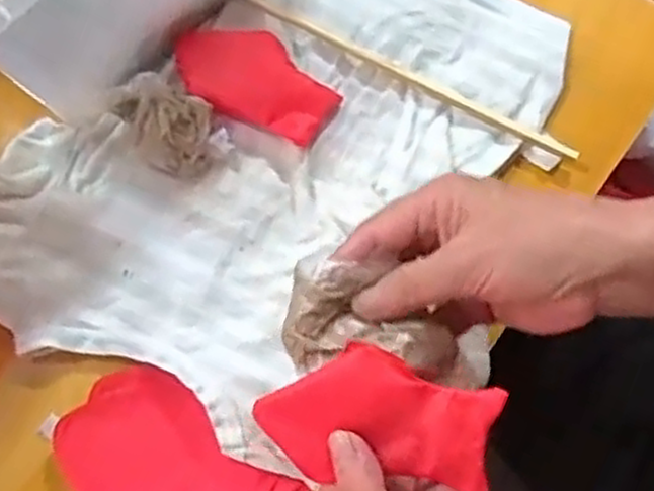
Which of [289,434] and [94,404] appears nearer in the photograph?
[289,434]

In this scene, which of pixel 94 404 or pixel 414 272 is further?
pixel 94 404

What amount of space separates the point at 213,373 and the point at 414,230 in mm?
134

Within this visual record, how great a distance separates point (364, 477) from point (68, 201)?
243 millimetres

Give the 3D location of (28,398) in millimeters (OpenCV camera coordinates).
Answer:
(-161, 83, 428)

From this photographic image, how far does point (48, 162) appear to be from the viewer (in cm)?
46.2

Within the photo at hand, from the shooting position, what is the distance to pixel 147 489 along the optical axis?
40.1cm

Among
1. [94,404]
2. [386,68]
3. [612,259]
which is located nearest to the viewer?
[612,259]

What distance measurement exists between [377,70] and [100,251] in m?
0.19

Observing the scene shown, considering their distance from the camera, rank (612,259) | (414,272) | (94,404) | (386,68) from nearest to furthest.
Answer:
(612,259) → (414,272) → (94,404) → (386,68)

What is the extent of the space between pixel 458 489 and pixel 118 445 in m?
0.18

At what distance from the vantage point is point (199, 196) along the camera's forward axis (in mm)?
457

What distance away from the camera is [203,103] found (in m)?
0.46

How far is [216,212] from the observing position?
0.45m

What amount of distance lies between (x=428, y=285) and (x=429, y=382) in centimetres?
4.3

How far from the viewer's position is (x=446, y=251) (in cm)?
34.1

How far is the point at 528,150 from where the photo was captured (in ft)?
1.49

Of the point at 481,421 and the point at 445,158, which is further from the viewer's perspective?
the point at 445,158

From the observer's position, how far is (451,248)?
1.117 ft

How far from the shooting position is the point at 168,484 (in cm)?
40.3

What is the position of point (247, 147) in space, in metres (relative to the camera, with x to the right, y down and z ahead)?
(-0.047, -0.058, 0.465)

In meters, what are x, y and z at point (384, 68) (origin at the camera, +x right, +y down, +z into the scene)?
(0.034, -0.106, 0.469)
